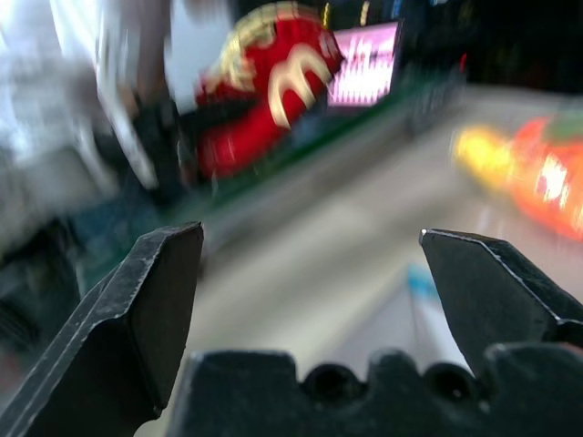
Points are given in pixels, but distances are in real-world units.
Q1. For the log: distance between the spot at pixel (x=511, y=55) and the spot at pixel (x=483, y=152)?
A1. 63.9 centimeters

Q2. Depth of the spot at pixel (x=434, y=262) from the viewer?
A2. 10.0 centimeters

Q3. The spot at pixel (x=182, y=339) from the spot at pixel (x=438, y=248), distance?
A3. 7.0 centimeters

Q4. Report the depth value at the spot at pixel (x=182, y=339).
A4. 8.1 centimeters

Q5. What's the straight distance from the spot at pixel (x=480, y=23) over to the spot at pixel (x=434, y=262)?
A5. 98.1 centimeters

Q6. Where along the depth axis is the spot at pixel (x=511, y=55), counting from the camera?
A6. 84.4 centimeters

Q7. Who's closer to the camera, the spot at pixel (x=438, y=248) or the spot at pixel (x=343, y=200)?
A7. the spot at pixel (x=438, y=248)

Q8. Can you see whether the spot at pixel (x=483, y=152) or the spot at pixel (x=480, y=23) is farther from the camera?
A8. the spot at pixel (x=480, y=23)

